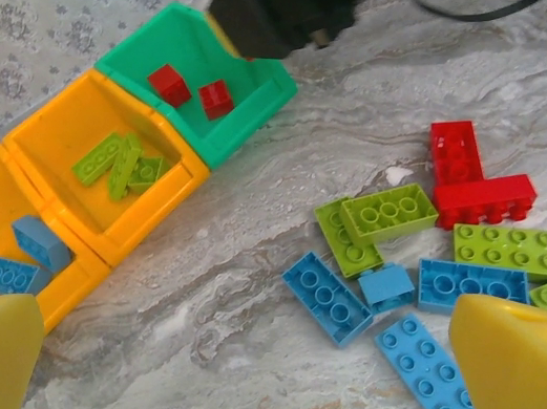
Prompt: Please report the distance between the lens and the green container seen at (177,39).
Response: Maybe 484mm.

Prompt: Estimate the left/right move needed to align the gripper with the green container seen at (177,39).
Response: Close to 77mm left.

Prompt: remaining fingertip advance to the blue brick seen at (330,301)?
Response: Around 151mm to go.

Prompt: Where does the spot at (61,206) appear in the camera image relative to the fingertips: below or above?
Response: In the camera image, the spot at (61,206) is above the fingertips.

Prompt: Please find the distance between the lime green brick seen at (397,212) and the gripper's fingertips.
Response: The lime green brick seen at (397,212) is 246mm away.

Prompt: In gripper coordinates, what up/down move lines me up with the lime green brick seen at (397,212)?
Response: The gripper's vertical error to the lime green brick seen at (397,212), expressed in its own frame, is 95mm down.

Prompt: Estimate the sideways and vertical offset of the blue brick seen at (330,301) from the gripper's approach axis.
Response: Aligning the claw with the blue brick seen at (330,301) in the gripper's frame takes 62mm right and 141mm down.

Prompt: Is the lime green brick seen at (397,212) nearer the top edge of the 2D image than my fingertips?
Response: Yes.

